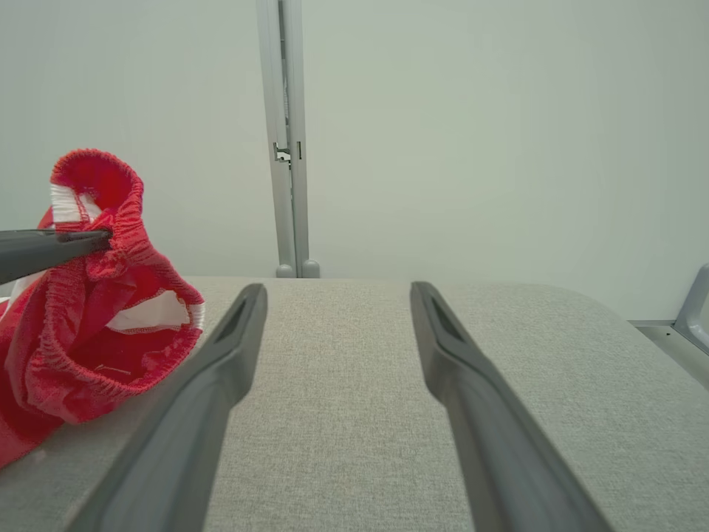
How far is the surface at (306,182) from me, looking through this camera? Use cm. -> 73
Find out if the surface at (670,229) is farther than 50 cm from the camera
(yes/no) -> yes
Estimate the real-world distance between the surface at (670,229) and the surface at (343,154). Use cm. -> 72
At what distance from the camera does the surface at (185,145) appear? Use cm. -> 68
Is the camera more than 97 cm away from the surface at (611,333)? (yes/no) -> no
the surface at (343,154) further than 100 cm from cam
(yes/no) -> no
